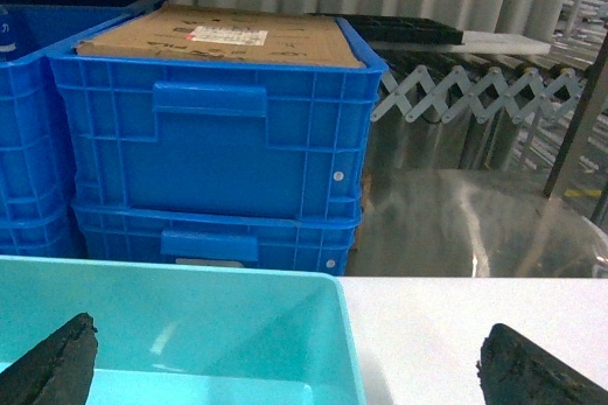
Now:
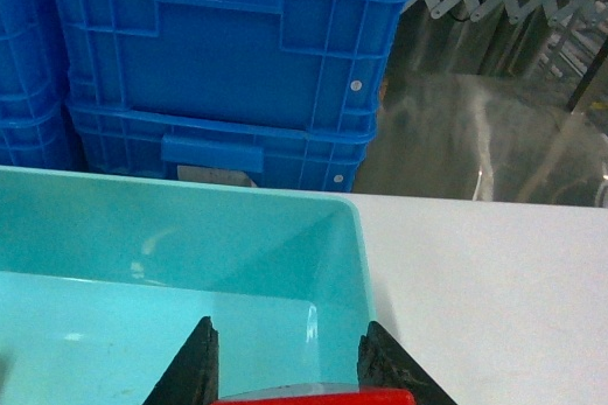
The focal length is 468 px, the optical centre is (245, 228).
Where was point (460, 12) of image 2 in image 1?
[432, 115]
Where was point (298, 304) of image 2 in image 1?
[293, 386]
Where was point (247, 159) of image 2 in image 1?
[242, 248]
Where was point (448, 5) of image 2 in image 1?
[420, 110]
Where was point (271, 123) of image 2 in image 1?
[262, 213]
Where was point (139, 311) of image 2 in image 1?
[139, 396]
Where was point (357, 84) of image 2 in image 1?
[339, 175]
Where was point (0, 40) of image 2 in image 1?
[16, 150]
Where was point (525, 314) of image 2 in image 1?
hidden
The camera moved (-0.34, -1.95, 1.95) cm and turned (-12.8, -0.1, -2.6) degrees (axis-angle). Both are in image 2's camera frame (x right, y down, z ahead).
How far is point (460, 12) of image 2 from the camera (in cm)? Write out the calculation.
In image 1: (432, 115)
Lens distortion: small
Corrected for the turn = (432, 115) rotated by (12.8, 0.1, 2.6) degrees = (456, 6)
Disparity in y = 6 - 12 = -6 px, too small to triangulate
Depth ≈ 122.0 cm
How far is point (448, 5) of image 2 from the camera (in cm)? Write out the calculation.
In image 1: (420, 110)
Lens distortion: small
Corrected for the turn = (420, 110) rotated by (12.8, 0.1, 2.6) degrees = (444, -1)
Disparity in y = -1 - 5 = -6 px, too small to triangulate
Depth ≈ 116.9 cm
